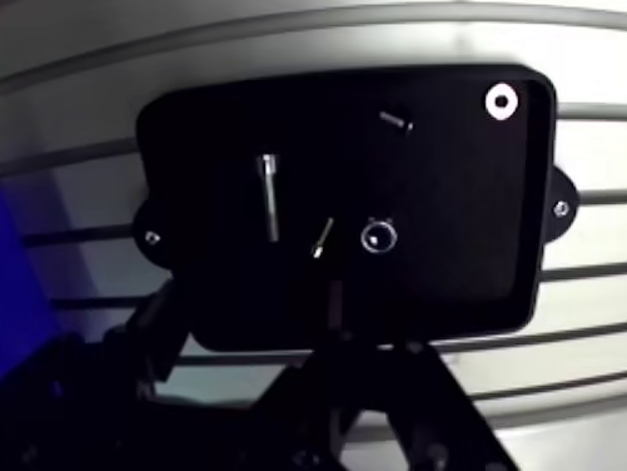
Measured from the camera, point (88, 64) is 223 mm away.
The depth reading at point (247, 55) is 216 mm.
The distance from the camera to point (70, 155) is 249 mm.
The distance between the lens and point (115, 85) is 225 mm.
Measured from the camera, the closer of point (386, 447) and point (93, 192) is point (93, 192).
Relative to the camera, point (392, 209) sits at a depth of 245 mm.
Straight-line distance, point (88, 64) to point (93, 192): 73 mm.
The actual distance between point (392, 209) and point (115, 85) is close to 158 mm.
